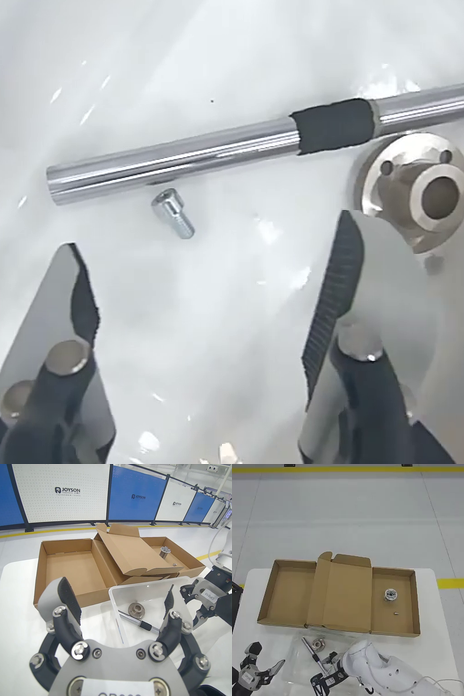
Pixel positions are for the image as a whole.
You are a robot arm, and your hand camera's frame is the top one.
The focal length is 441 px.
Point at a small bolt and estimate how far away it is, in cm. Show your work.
Location: (172, 214)
Opposite edges: (162, 193), (185, 239)
Size in pixels = √((185 − 162)² + (239 − 193)²) = 51 px
Physical size ≈ 2.4 cm
Distance from the camera = focal length × physical size / size in pixels = 441 × 2.4 / 51 = 20.8 cm
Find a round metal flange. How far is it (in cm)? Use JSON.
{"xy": [419, 190], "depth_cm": 18.5}
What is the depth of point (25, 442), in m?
0.069
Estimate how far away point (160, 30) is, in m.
0.182
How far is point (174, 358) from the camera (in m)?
0.219
